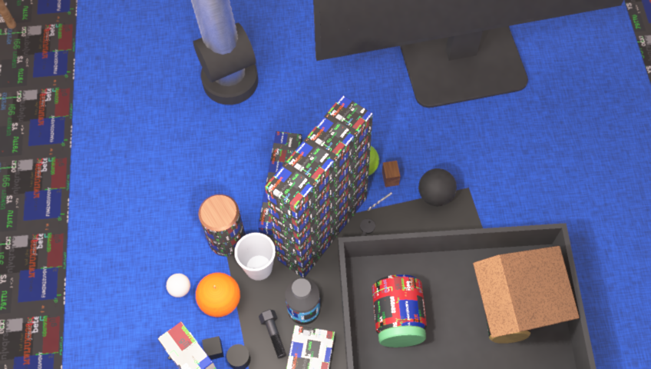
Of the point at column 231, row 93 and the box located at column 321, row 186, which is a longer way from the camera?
The point at column 231, row 93
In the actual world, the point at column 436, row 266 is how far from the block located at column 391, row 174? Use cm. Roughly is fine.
Approximately 18 cm
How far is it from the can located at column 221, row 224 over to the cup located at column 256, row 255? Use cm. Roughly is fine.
Approximately 13 cm
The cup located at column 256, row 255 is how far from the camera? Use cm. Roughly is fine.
Approximately 145 cm
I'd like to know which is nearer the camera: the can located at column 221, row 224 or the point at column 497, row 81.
The can located at column 221, row 224
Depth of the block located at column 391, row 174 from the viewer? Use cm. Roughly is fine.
Approximately 148 cm
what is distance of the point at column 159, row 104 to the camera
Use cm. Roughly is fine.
Approximately 159 cm
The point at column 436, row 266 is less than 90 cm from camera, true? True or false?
False
